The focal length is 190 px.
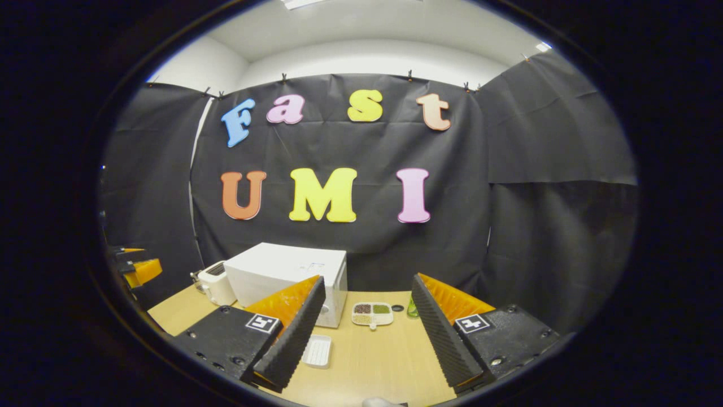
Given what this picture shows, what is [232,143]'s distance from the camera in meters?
0.840

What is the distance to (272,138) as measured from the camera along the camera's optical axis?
857 mm

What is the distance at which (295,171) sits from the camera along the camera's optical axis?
35.37 inches

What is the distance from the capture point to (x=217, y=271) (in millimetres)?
501

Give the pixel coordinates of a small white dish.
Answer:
(317, 350)

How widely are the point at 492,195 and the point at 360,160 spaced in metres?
0.750

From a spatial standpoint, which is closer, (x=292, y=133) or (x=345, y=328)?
(x=345, y=328)

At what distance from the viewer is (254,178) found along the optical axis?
87.3 centimetres

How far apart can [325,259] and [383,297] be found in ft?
1.211

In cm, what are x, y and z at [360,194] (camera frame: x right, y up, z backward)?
(-1.2, 8.0, -91.6)

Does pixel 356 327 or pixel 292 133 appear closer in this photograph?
pixel 356 327

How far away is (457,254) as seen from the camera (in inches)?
34.10

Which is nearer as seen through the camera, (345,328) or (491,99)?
(345,328)

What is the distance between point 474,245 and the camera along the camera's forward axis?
0.848m

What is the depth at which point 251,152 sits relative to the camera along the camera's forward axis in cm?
85.4

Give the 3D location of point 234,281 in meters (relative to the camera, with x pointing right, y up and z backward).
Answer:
(-0.473, -0.304, -0.489)

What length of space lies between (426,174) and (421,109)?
44.0 cm

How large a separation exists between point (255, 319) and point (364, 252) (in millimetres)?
874
